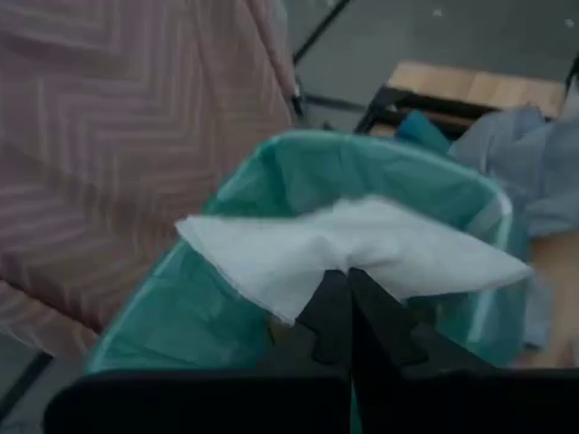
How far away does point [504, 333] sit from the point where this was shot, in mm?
around 192mm

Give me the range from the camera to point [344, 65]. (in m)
around 2.047m

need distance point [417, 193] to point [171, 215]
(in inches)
around 40.9in

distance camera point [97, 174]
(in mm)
around 968mm

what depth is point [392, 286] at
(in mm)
around 135mm

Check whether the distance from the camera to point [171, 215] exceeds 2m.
no

